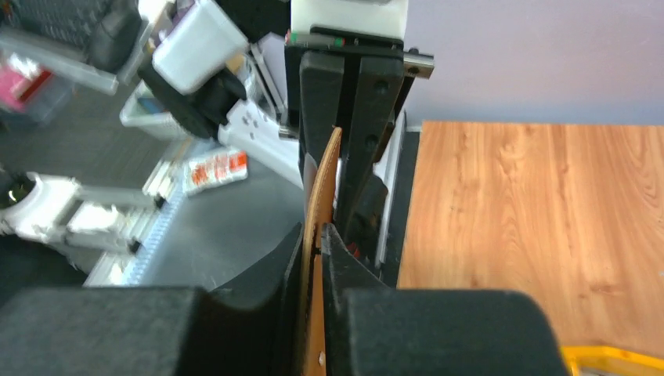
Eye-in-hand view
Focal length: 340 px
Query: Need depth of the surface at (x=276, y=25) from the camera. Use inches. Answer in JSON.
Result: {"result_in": 10.2}
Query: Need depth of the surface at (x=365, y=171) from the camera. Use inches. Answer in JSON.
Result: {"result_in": 7.6}
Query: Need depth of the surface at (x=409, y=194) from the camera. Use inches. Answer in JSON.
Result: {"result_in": 25.1}
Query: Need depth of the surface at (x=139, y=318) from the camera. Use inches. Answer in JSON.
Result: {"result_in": 1.3}
